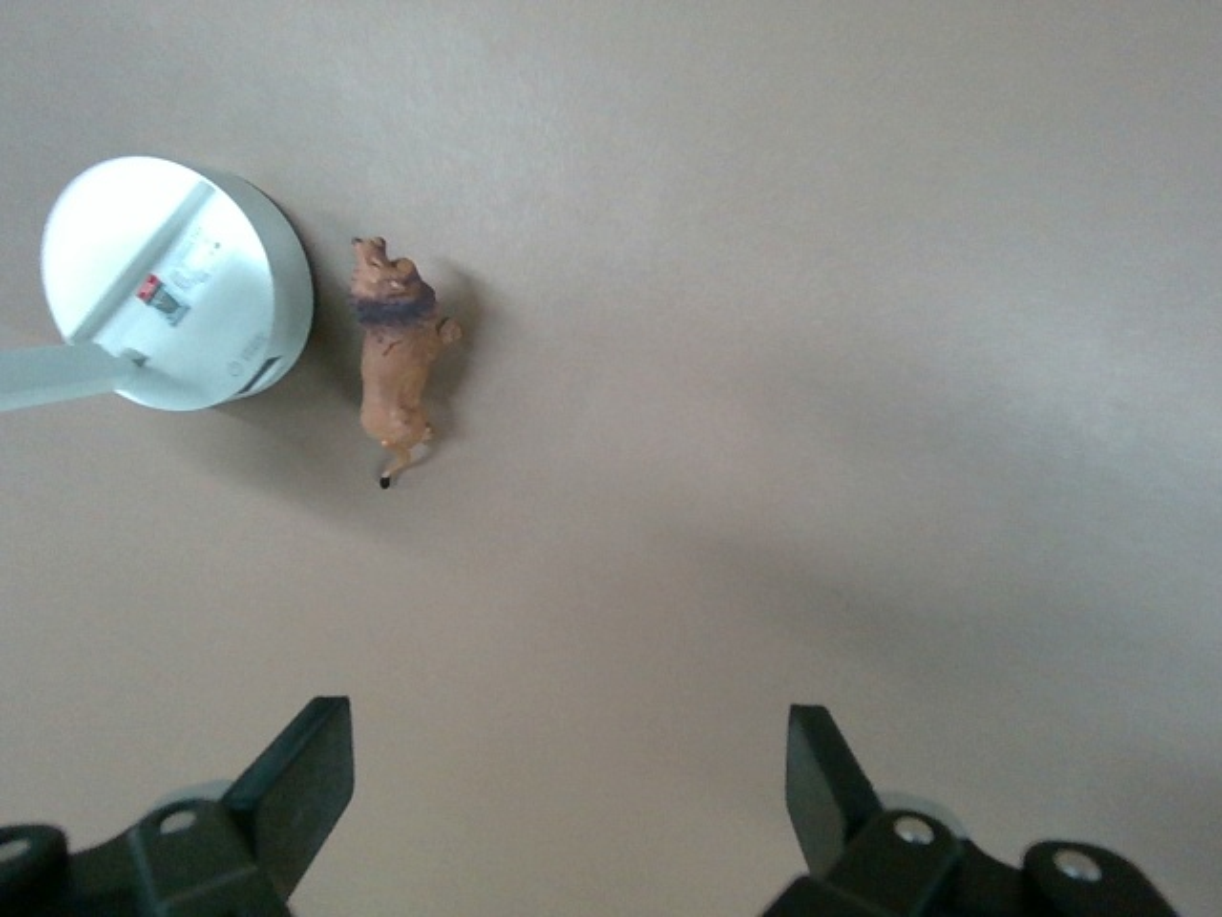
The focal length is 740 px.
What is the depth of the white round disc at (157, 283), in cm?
34.4
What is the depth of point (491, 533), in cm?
39.6
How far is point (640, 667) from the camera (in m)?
0.407
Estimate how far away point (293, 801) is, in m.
0.124
